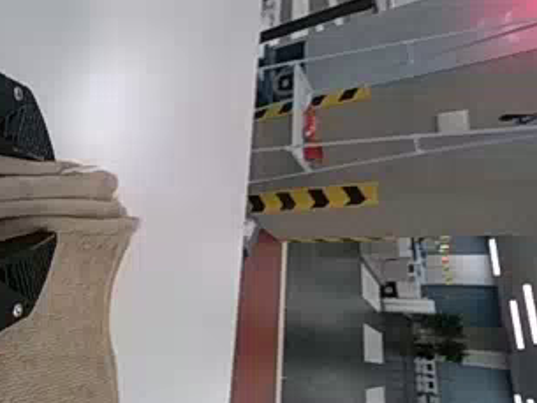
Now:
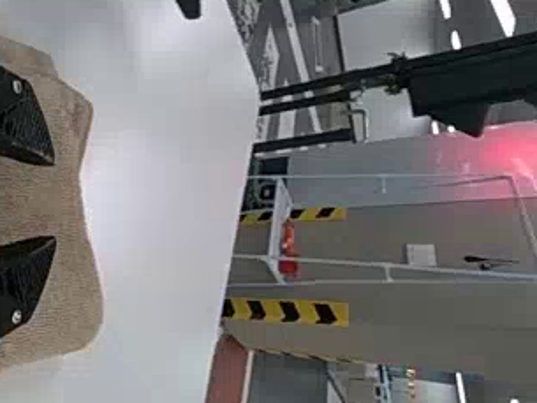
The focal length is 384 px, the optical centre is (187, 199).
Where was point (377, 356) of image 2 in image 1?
[409, 229]
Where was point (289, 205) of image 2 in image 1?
[310, 91]
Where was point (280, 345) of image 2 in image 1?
[312, 233]
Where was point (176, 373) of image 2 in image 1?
[212, 230]
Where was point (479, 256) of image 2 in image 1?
[518, 112]
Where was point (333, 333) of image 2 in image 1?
[364, 213]
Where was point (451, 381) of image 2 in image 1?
[484, 250]
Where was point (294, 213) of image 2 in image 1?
[316, 100]
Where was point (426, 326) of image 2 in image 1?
[458, 192]
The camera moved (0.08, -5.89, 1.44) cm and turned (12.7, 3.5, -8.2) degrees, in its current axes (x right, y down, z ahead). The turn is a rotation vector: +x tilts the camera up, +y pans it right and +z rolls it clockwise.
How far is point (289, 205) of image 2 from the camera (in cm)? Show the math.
Same point in image 1: (310, 91)
Lens distortion: small
Corrected for the turn = (310, 91) rotated by (-12.7, -3.5, 8.2) degrees = (289, 196)
Shift in y = 196 − 205 = -9 px, too small to triangulate
Depth ≈ 241.1 cm
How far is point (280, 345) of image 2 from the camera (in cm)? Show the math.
Same point in image 1: (312, 233)
Lens distortion: small
Corrected for the turn = (312, 233) rotated by (-12.7, -3.5, 8.2) degrees = (280, 337)
Shift in y = 337 − 345 = -8 px, too small to triangulate
Depth ≈ 257.6 cm
